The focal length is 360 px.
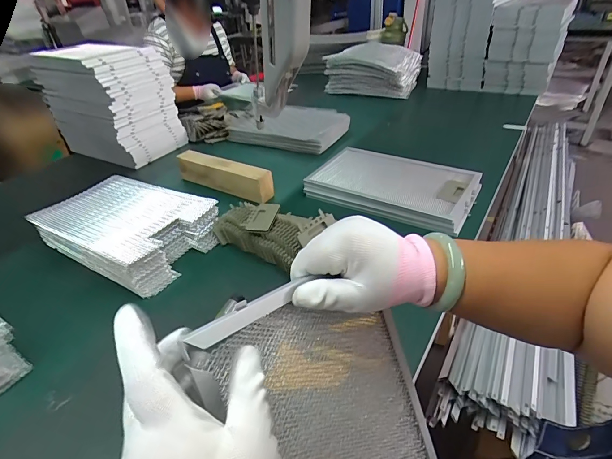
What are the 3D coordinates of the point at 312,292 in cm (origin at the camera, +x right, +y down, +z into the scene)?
(0.5, 4.9, 27.4)

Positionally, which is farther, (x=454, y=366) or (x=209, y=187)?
(x=209, y=187)

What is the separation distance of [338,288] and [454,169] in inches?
24.44

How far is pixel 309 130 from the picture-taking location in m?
1.024

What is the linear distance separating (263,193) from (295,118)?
1.242 feet

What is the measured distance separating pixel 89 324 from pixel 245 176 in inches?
16.05

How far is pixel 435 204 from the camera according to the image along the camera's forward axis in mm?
668

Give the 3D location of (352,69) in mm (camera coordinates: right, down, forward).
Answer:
(174, -600, 1331)

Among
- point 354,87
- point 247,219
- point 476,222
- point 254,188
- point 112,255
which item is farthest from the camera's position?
point 476,222

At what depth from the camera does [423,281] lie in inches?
11.44

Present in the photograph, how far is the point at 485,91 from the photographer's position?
51.97 inches

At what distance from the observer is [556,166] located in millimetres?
1058

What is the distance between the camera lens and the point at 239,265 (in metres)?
0.687

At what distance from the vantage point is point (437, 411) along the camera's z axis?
22.38 inches

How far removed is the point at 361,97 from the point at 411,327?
114.2 cm

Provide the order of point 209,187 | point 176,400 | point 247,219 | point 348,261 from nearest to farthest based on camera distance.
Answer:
1. point 176,400
2. point 348,261
3. point 247,219
4. point 209,187

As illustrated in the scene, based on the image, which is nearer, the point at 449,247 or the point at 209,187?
the point at 449,247

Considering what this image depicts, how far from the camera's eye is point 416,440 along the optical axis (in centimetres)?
38.1

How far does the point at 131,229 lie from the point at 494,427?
2.227 ft

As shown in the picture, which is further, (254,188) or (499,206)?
(499,206)

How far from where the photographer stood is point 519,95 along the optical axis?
4.151 ft

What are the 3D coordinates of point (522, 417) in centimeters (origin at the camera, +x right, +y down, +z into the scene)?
(31.5, 27.3, 51.7)

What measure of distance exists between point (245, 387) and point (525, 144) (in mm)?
1122
